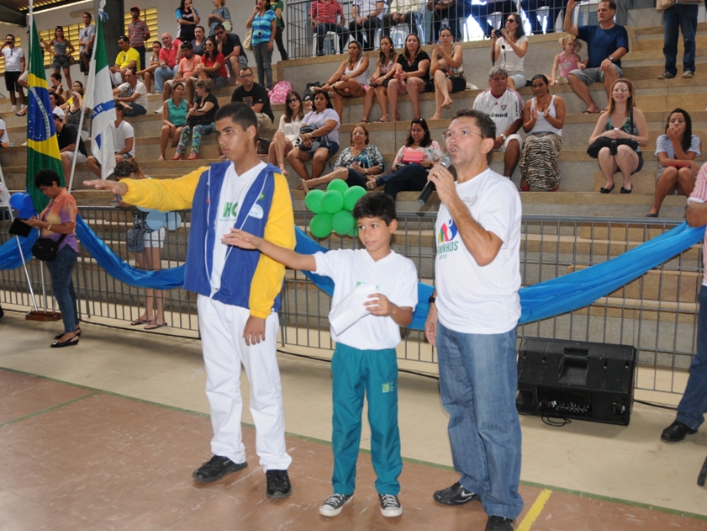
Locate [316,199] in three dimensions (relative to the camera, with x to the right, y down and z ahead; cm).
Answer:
(-32, -58, 567)

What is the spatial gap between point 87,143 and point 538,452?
11327mm

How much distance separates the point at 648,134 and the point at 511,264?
6.17 m

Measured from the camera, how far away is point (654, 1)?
38.8 feet

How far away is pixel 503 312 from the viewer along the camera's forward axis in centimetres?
294

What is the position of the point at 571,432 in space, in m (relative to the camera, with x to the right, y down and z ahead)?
(1.47, 1.13, 4.46)

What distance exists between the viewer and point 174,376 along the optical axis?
5.69 m

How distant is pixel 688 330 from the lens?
18.1 ft

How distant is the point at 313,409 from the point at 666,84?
6896 millimetres

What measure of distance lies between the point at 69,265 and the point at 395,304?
476 cm

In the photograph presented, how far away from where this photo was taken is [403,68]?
1004cm

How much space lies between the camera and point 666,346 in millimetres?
5651

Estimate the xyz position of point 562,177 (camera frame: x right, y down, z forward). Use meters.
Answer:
(2.56, -1.07, 8.08)

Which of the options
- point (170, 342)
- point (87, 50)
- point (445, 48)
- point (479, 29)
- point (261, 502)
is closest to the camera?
point (261, 502)

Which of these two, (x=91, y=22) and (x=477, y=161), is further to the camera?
(x=91, y=22)

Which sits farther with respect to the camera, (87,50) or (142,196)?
(87,50)

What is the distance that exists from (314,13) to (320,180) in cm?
591

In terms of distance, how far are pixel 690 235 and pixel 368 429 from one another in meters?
2.56

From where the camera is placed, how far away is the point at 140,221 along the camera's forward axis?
6.93 m

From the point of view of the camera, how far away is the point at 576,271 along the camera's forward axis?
5154 mm

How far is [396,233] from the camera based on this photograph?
260 inches

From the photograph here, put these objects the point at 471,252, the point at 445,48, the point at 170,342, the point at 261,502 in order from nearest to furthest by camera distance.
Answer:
1. the point at 471,252
2. the point at 261,502
3. the point at 170,342
4. the point at 445,48

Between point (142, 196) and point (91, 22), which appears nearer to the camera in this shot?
point (142, 196)
